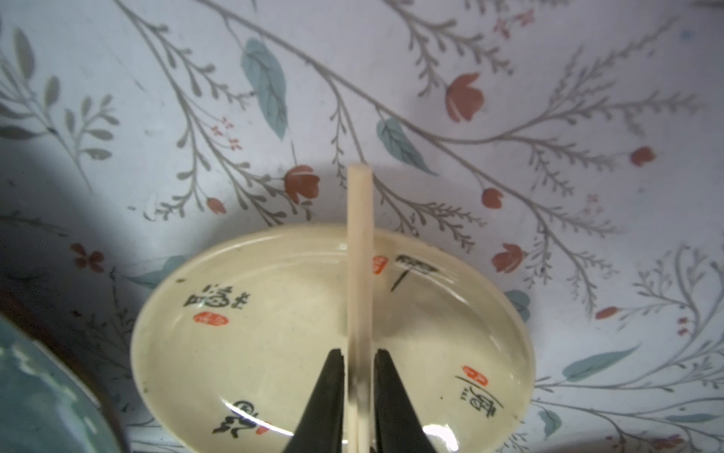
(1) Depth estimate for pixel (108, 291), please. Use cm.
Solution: Around 10.1 centimeters
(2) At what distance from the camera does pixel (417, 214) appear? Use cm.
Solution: Around 8.8 centimeters
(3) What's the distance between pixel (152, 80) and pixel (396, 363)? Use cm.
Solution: Around 12.7 centimeters
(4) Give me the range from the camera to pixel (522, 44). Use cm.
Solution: Around 6.9 centimeters
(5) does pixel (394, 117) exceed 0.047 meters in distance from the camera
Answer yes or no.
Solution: Yes
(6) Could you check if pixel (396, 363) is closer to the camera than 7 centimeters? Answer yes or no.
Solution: No
